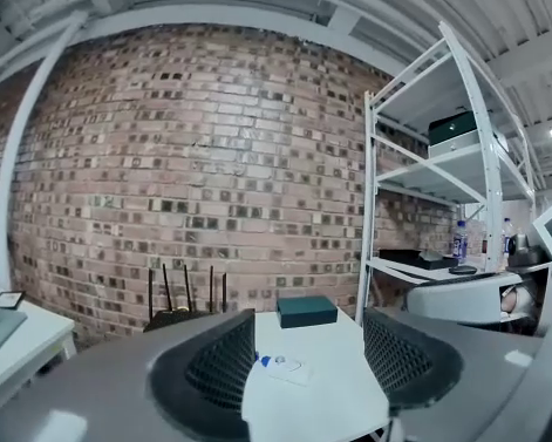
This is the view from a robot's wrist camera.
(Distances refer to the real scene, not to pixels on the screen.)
Q1. What's the as-the-crow-flies distance from pixel (295, 65) to pixel (174, 274)?
A1. about 1.246 meters

Q2. What's the as-the-crow-flies distance from pixel (204, 308) to pixel (381, 80)?
A2. about 1.757 meters

Q3. What's the as-the-crow-flies distance from pixel (343, 93) to pixel (423, 208)?
A3. about 0.909 meters

